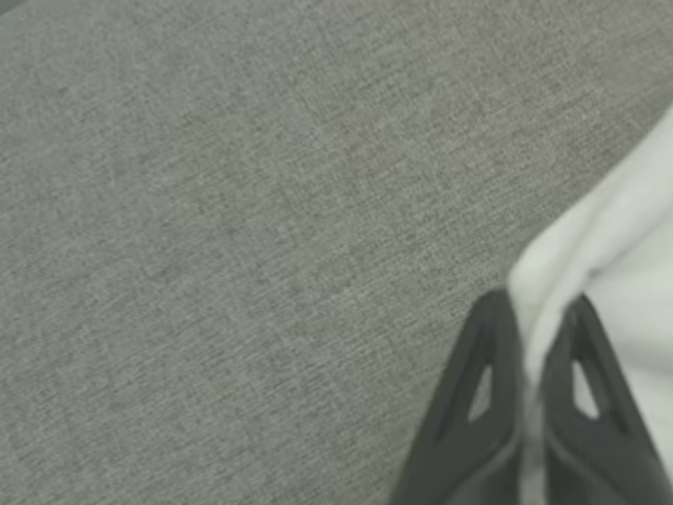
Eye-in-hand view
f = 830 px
Prompt: How far does the point at (x=344, y=227) lie from the point of view of this shot?
Response: 20.5 centimeters

Prompt: How far away does the point at (x=219, y=203) sit from the point where this was shot?
Response: 21.9 centimeters

Prompt: The point at (x=524, y=202): more than 40 centimeters from the lens or not?
Response: nope

Prompt: The point at (x=519, y=113) to the point at (x=219, y=203), how far?
Response: 8.0 centimeters

